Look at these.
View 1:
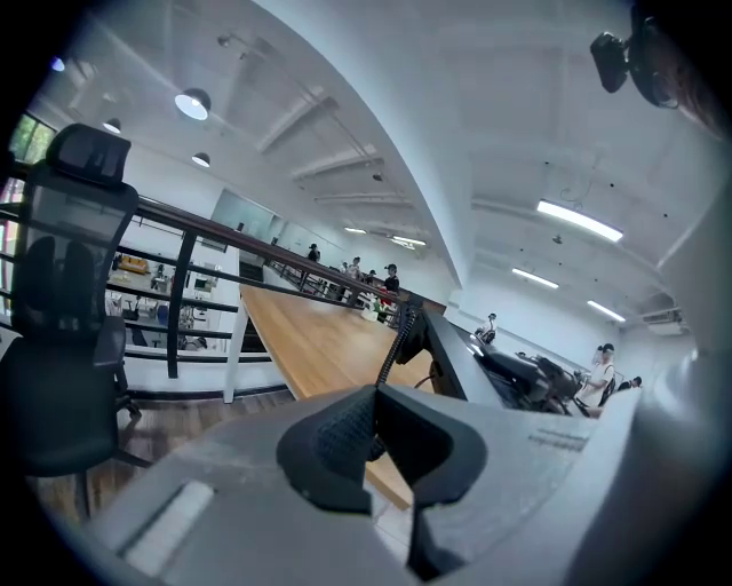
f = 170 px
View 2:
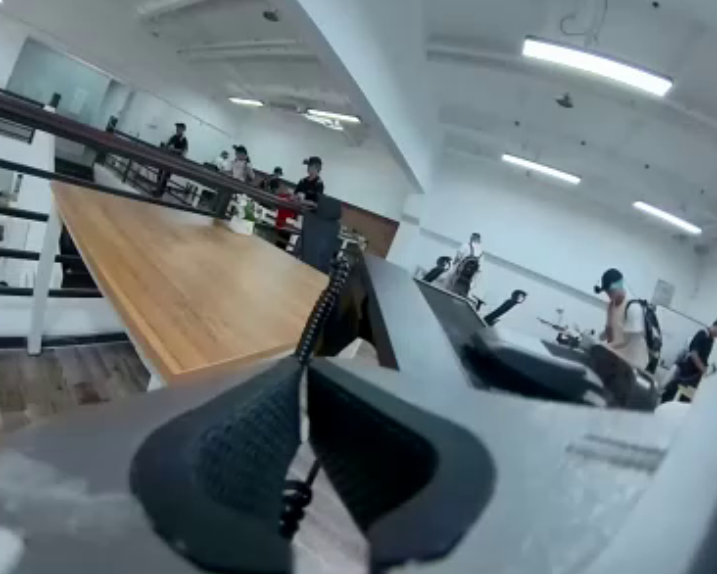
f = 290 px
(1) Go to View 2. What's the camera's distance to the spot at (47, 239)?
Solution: 0.72 m
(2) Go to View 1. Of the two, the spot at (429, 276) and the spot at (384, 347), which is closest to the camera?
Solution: the spot at (384, 347)
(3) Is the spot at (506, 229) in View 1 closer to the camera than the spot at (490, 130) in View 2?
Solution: yes
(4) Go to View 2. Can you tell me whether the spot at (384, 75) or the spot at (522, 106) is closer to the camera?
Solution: the spot at (384, 75)
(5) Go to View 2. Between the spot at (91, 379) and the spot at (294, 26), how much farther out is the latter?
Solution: 0.47 m
